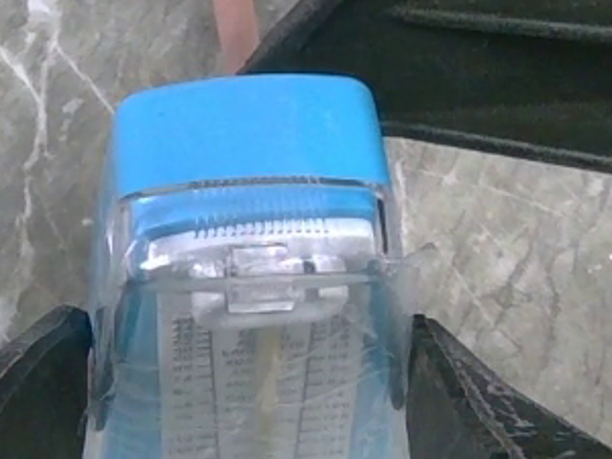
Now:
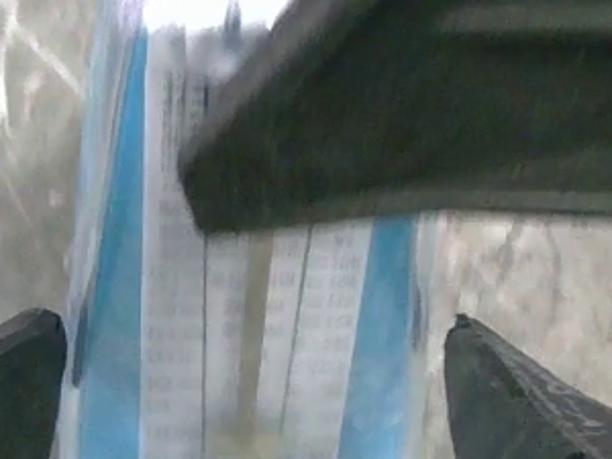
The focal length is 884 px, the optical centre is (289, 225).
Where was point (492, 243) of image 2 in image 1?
[494, 282]
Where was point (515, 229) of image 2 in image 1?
[517, 269]
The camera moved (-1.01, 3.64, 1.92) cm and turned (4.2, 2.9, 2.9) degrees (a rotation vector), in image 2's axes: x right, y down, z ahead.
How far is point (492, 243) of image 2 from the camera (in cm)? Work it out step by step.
Match in image 1: (494, 282)
Lens distortion: small
Corrected for the turn = (494, 282) rotated by (-4.2, -2.9, -2.9) degrees = (453, 337)
Parallax in y = 337 − 243 = 94 px
Pixels from centre = 337 − 225 = 112 px
Depth = (focal length × move down − pixels from centre × move ahead) / parallax = (884 × 3.64 − 112 × 1.92) / 94 = (3217.76 − 215.04) / 94 = 3002.72 / 94 = 31.9 cm
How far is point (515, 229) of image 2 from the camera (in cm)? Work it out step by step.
Match in image 1: (517, 269)
Lens distortion: small
Corrected for the turn = (517, 269) rotated by (-4.2, -2.9, -2.9) degrees = (475, 323)
Parallax in y = 323 − 229 = 94 px
Pixels from centre = 323 − 225 = 98 px
Depth = (focal length × move down − pixels from centre × move ahead) / parallax = (884 × 3.64 − 98 × 1.92) / 94 = (3217.76 − 188.16) / 94 = 3029.6 / 94 = 32.2 cm
